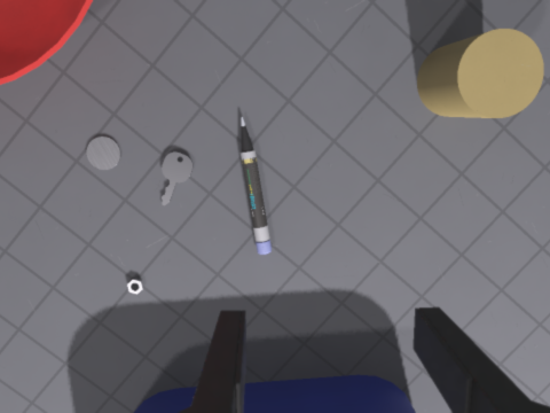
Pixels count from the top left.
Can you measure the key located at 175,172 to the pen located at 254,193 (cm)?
5.6 cm

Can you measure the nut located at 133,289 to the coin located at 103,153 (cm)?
9.9 cm

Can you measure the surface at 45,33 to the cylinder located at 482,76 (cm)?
25.9 cm

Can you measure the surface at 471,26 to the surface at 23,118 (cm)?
30.8 cm

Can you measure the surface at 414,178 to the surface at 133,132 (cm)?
19.8 cm

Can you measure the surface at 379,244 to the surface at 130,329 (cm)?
19.3 cm

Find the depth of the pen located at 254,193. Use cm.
34.4 cm

